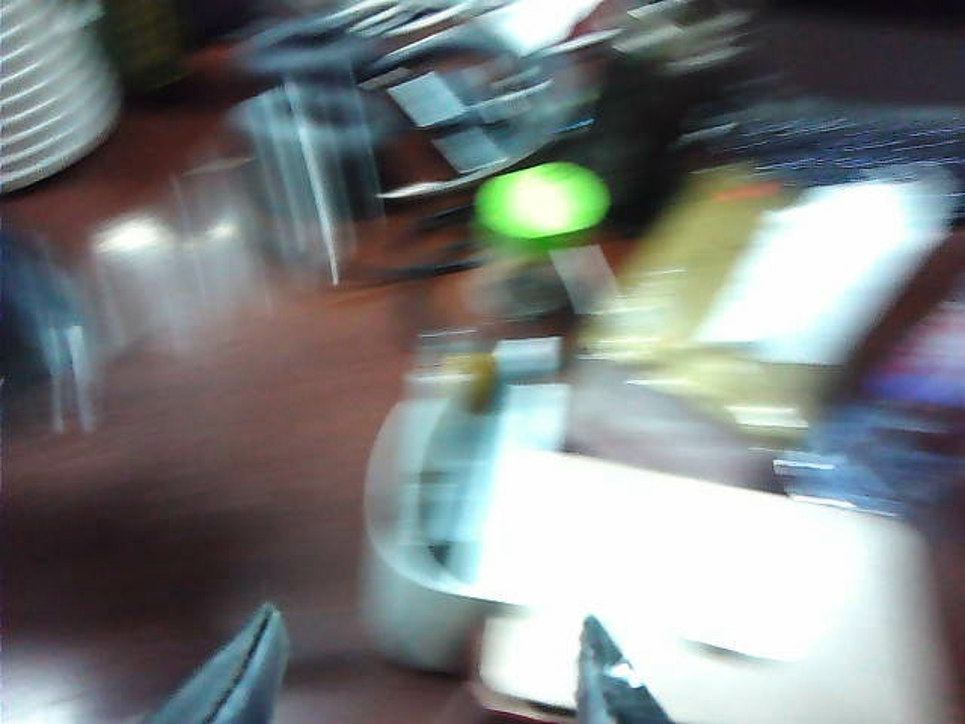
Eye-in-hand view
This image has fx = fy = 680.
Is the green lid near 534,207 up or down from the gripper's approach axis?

down

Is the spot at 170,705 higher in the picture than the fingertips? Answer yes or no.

no

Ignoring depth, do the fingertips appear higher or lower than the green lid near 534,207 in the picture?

lower

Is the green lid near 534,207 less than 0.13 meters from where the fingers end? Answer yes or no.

no

